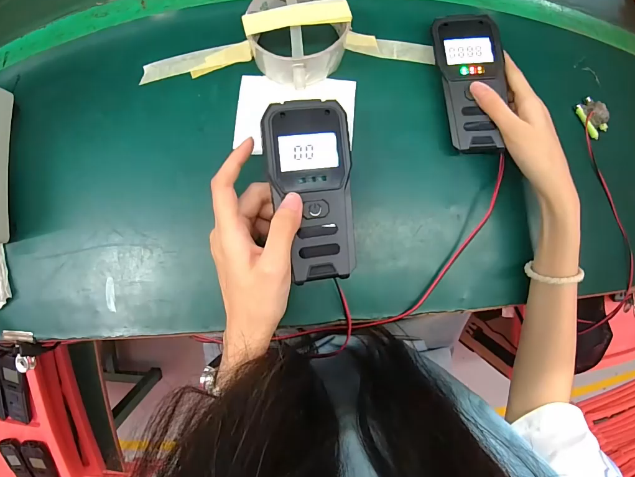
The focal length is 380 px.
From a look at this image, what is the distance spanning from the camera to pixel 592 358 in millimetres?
552

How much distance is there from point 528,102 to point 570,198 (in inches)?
3.43

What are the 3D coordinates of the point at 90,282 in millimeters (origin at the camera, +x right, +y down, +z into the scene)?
(-213, 34, 311)

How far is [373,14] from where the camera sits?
1.039 ft

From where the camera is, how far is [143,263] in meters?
0.314

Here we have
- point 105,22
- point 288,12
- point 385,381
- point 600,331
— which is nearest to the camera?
point 288,12

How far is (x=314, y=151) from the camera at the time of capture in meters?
0.274

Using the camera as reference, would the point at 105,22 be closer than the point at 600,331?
Yes

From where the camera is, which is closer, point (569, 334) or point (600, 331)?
point (569, 334)

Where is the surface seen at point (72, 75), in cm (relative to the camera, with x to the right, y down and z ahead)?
(-25.2, -17.4, 30.8)

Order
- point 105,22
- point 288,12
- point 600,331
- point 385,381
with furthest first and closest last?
point 600,331
point 385,381
point 105,22
point 288,12

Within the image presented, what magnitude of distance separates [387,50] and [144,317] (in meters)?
0.324

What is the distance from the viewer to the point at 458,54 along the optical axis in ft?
0.974

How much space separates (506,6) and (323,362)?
1.505 ft

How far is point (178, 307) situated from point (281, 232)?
128 mm

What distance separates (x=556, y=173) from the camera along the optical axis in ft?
0.850

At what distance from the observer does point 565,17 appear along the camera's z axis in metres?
0.322

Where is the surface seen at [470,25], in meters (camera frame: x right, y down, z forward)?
(0.132, -0.197, 0.288)

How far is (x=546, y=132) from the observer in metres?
0.261

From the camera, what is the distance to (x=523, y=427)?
282 mm

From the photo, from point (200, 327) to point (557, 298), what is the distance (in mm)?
307

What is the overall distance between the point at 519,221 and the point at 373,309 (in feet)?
0.546
